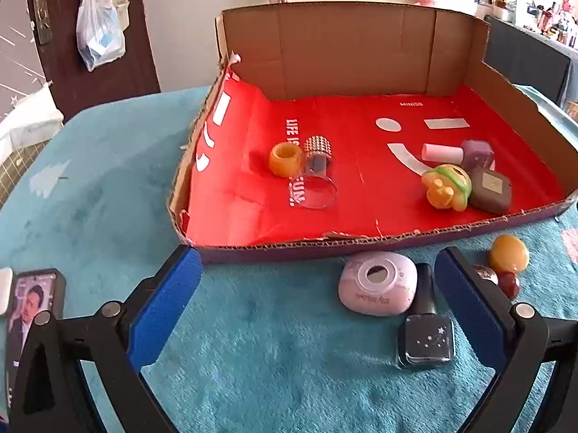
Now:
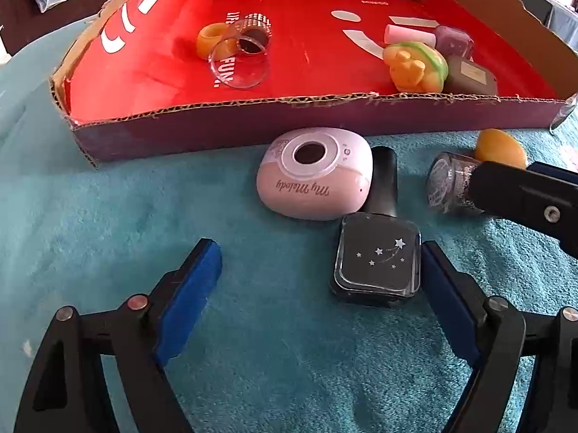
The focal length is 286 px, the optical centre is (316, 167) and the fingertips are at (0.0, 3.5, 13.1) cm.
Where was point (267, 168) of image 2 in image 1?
[346, 283]
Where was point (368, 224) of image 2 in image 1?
[420, 322]
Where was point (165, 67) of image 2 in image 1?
[247, 184]
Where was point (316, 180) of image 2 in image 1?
[381, 294]
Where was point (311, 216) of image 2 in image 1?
[377, 314]
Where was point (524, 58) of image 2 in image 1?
[537, 156]
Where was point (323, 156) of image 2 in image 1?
[386, 277]
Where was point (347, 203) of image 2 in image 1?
[401, 307]
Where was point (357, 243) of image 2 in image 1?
[415, 335]
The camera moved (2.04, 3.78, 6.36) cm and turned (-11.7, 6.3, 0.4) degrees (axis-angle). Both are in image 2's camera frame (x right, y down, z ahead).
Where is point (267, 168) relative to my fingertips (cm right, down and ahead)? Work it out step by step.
Match in image 1: (346, 283)
Lens distortion: too large to triangulate
Depth by eye ≈ 12.4 cm
Right of the camera = (x - centre x) * depth / focal length = (267 - 316) * 12.4 / 286 = -2.1 cm
Down from the camera = (y - centre y) * depth / focal length = (168 - 167) * 12.4 / 286 = 0.0 cm
Offset = (right, down, depth) - fingertips = (-2.1, 0.0, 12.4) - (0.0, 3.5, 13.1) = (-2.1, -3.5, -0.7) cm
Between the fingers? no
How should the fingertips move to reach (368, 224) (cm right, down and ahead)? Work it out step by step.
Match in image 1: (420, 322)
Lens distortion: too large to triangulate
Depth by eye ≈ 11.2 cm
Right of the camera = (x - centre x) * depth / focal length = (368 - 316) * 11.2 / 286 = 2.0 cm
Down from the camera = (y - centre y) * depth / focal length = (224 - 167) * 11.2 / 286 = 2.2 cm
Offset = (right, down, depth) - fingertips = (2.0, 2.2, 11.2) - (0.0, 3.5, 13.1) = (2.0, -1.3, -1.9) cm
Between the fingers? maybe
